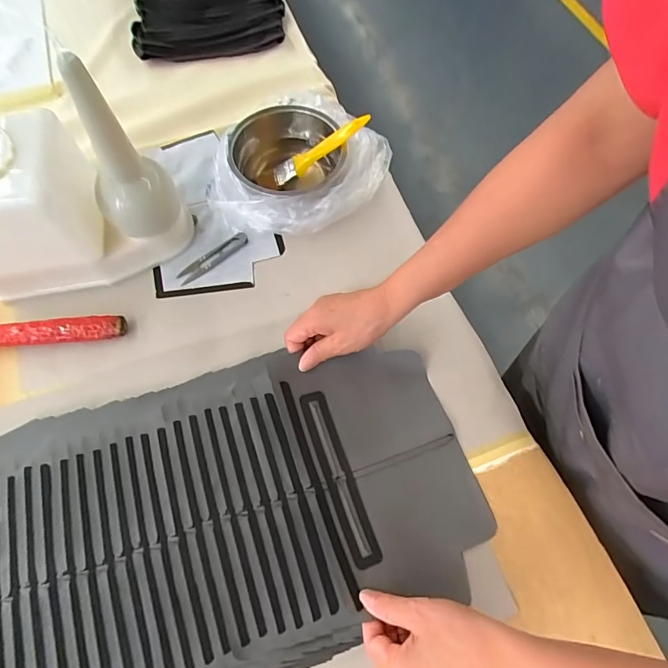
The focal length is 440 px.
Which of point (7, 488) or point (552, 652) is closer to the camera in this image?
point (552, 652)

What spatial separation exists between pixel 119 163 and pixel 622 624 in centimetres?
66.0

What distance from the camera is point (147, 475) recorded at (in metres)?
0.464

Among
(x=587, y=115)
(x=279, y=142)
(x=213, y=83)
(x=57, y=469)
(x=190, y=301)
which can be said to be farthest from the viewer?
(x=213, y=83)

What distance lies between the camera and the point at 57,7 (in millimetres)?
902

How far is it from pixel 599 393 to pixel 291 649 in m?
0.360

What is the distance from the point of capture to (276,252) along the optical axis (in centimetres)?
58.1

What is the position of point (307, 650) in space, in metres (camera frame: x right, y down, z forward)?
(-0.024, 0.287, 0.402)

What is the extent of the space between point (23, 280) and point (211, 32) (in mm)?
508

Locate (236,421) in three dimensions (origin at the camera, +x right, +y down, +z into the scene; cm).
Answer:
(-10.7, 9.7, 49.0)

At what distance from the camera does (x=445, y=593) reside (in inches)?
16.25

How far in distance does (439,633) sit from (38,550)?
383 millimetres

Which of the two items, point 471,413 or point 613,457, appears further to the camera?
point 471,413

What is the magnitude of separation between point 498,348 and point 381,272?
783 mm

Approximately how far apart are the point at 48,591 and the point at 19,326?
286 millimetres

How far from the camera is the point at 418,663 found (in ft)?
1.082

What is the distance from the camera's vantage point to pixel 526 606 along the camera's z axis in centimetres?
41.7

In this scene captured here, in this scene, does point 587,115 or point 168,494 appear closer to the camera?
point 587,115

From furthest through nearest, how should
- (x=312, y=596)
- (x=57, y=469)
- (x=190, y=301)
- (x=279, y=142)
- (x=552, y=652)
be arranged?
(x=279, y=142)
(x=190, y=301)
(x=57, y=469)
(x=312, y=596)
(x=552, y=652)

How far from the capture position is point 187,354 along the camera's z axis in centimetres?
52.9

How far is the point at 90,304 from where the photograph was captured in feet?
1.787

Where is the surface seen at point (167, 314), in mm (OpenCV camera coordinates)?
(-205, -24, 546)

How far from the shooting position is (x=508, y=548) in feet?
1.441
